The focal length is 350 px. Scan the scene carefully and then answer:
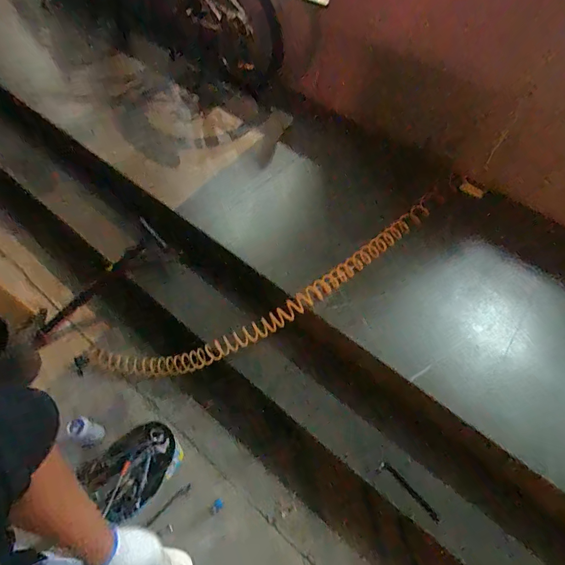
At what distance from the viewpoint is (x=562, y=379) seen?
119.0 cm

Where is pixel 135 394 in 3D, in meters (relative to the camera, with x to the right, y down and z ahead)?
(-0.573, 0.438, 1.365)

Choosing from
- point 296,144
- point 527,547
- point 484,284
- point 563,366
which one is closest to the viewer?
point 527,547

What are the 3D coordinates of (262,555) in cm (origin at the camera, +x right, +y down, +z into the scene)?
(-6.6, 89.8, 115.0)

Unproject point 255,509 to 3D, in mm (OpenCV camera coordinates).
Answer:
(-94, 779, 1199)

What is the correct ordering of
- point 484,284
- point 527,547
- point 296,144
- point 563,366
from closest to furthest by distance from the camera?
1. point 527,547
2. point 563,366
3. point 484,284
4. point 296,144

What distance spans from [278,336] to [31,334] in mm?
996

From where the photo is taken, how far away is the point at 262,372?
1339 mm

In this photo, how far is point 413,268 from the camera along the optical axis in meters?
1.42

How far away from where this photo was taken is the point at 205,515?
1158 mm

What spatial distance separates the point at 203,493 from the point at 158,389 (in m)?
0.41

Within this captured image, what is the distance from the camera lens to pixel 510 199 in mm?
1358

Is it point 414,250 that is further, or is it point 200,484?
point 414,250

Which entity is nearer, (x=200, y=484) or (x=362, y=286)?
(x=200, y=484)

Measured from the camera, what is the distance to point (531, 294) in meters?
1.33

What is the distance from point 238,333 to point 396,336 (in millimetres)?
630

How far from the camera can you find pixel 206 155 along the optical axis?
1.68m

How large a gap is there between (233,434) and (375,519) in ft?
1.83

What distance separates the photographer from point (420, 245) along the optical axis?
1420mm

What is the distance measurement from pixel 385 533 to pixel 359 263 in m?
0.91

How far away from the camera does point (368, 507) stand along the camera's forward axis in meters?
1.17

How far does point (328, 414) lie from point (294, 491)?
28.5cm
